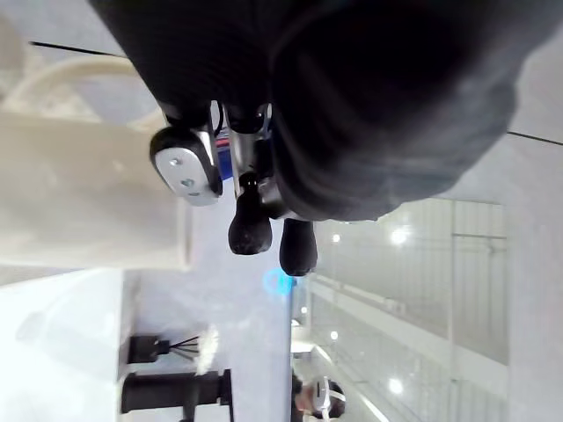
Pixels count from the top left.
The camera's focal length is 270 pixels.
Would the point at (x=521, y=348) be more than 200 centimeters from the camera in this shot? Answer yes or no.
No
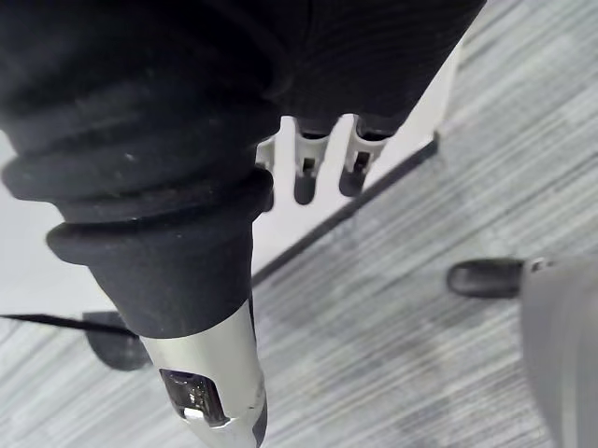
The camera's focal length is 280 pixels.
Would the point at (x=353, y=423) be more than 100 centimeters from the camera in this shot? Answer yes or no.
No
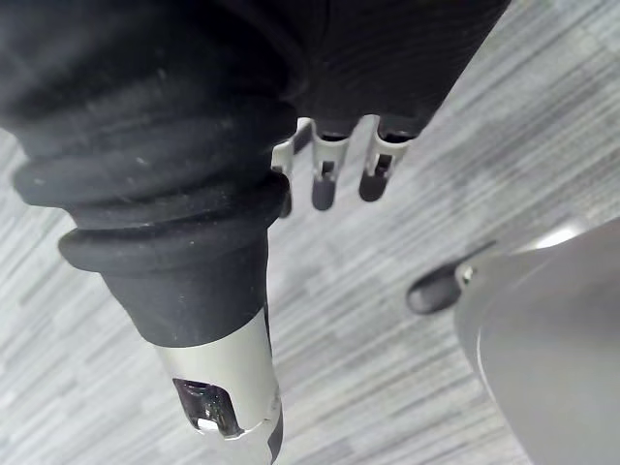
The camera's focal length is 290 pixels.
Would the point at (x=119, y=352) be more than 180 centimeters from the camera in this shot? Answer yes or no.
No
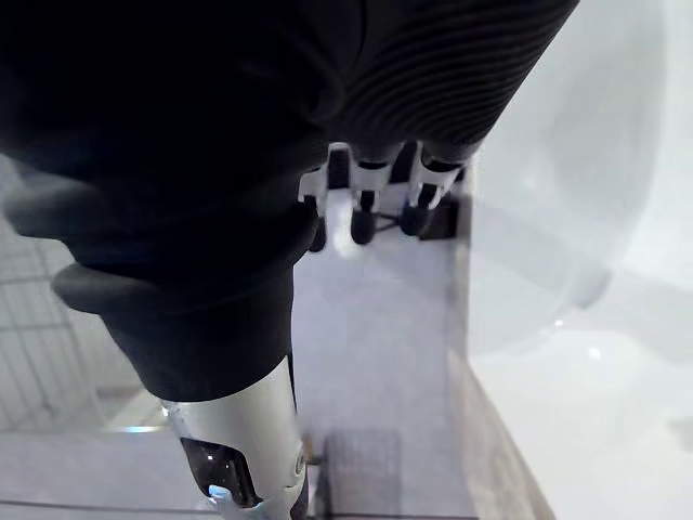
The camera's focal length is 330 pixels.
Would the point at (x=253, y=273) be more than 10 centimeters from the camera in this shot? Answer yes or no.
No
